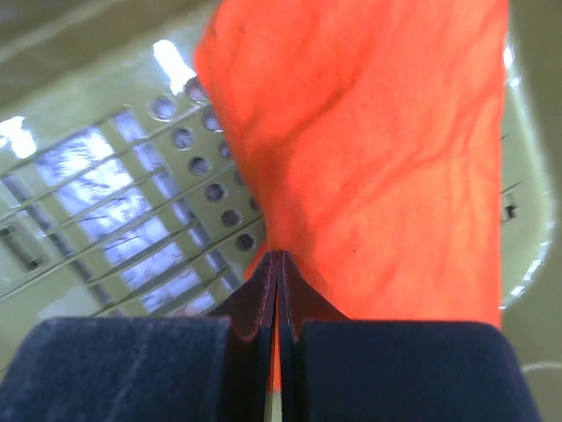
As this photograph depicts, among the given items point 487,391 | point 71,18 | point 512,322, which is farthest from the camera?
point 512,322

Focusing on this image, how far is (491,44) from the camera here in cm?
17.7

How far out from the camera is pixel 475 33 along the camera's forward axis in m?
0.174

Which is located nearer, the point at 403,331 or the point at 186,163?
the point at 403,331

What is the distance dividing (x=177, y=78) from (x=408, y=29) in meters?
0.115

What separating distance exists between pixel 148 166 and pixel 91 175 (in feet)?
0.090

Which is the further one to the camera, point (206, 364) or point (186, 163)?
point (186, 163)

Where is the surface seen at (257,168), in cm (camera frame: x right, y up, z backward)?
(-1.1, 2.2, -16.1)

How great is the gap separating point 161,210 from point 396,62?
138mm

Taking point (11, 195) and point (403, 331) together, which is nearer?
point (403, 331)

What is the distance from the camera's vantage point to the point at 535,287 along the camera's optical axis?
23.7 centimetres

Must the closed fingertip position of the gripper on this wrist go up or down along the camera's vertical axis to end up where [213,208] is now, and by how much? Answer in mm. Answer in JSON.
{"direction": "up", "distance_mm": 22}

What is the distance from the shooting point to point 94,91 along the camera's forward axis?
0.551 ft

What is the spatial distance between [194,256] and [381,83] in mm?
130

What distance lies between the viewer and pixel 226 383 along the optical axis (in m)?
0.037

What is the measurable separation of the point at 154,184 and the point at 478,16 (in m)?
0.185

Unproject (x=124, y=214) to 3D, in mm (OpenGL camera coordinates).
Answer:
(-80, 0, -176)

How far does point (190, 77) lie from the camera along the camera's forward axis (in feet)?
0.562

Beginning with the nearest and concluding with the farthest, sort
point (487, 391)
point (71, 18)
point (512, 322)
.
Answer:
1. point (487, 391)
2. point (71, 18)
3. point (512, 322)

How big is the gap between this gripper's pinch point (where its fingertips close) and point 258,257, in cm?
4.8

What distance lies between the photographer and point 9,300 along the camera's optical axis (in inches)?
6.75

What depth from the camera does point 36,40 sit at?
6.41 inches

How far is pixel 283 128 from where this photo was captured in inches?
6.18

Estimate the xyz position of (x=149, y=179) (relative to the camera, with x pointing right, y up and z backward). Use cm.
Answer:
(-6.7, 1.8, -17.6)

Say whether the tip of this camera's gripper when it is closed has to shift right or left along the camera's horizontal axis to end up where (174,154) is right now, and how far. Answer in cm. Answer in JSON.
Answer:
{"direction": "left", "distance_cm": 5.3}

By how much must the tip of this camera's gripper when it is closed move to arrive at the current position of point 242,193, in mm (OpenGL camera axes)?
(-19, 30, -38)

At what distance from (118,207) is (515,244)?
25.0 cm
